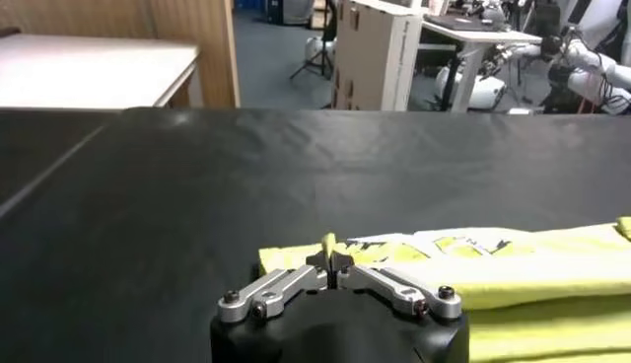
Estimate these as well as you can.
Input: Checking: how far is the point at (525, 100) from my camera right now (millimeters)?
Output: about 3056 millimeters
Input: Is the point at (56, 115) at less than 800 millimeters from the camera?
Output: yes
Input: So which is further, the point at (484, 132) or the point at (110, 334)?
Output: the point at (484, 132)
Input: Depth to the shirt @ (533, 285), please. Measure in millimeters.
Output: about 222 millimeters
